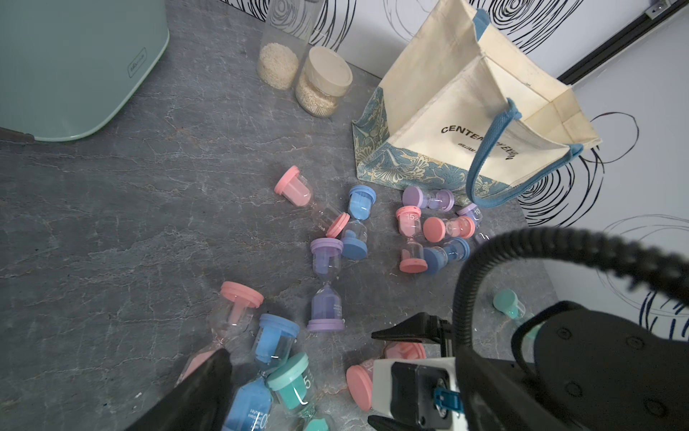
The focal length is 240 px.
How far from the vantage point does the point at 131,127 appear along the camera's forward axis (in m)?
0.280

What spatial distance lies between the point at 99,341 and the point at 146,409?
2.65 inches

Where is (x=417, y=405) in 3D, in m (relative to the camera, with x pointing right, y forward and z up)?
(0.046, 0.148, -0.109)

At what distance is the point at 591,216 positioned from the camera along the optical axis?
62.0 centimetres

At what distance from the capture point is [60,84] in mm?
199

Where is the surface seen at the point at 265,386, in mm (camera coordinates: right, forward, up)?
(-74, 231, -152)

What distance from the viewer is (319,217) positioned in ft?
1.140

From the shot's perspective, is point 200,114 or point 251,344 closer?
point 251,344

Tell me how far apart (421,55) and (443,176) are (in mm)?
196

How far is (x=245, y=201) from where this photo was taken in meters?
0.314

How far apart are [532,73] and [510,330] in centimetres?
45.2

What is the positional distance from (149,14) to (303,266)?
32.1 cm

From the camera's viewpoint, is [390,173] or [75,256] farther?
[390,173]

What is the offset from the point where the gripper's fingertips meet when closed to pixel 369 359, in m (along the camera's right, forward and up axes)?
(0.036, 0.220, -0.123)

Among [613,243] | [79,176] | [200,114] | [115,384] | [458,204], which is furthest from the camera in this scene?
[458,204]

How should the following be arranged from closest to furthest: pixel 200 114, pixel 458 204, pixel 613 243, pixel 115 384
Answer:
pixel 613 243, pixel 115 384, pixel 200 114, pixel 458 204

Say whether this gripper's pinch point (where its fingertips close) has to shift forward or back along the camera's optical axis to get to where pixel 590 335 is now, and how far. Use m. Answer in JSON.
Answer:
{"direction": "forward", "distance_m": 0.038}

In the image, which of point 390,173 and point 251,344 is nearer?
point 251,344

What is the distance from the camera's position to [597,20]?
1.851 ft

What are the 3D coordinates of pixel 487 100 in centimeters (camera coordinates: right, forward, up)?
(17.4, 28.8, 13.2)

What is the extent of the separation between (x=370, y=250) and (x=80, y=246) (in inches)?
13.02

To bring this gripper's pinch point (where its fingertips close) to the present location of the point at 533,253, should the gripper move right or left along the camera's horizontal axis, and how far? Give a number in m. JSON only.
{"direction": "right", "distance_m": 0.072}

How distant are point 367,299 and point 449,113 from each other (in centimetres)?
26.9

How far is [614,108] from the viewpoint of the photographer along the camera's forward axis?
604 millimetres

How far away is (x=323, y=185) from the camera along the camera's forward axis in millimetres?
386

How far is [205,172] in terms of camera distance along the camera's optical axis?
0.990 feet

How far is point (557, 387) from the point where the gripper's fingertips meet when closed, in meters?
0.124
